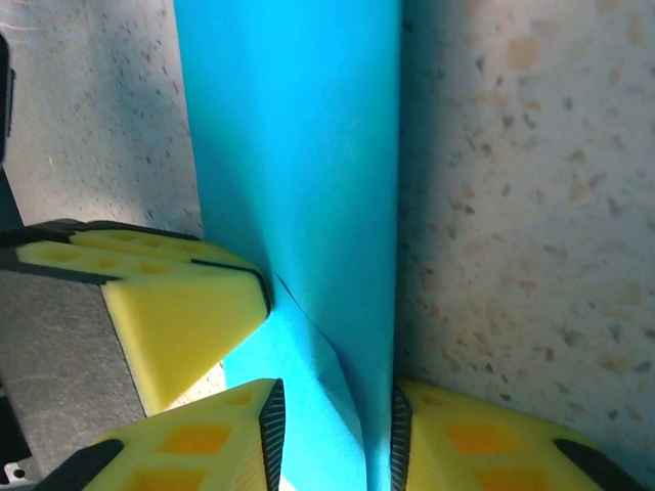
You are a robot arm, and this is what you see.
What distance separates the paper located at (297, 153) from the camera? 8.9 cm
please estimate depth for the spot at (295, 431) 12.7 cm
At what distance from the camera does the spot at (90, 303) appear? 8.9 cm
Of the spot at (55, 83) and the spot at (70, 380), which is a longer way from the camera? the spot at (55, 83)
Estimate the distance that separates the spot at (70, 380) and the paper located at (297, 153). 7.6 cm
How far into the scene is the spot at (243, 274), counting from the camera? 10.9 cm
